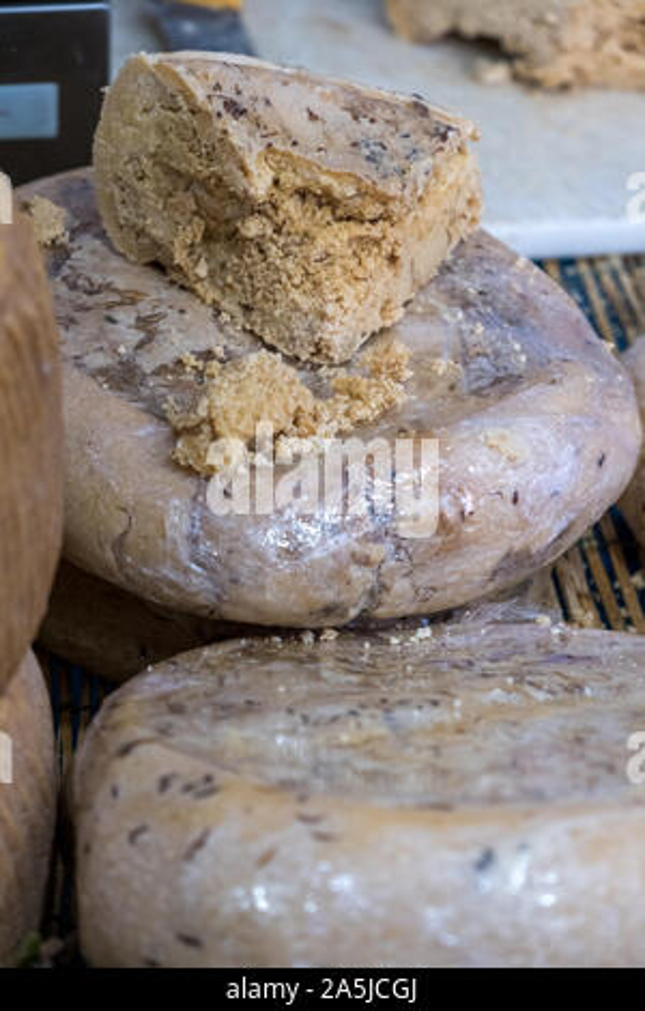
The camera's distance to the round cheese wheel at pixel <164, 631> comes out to 67.7cm.
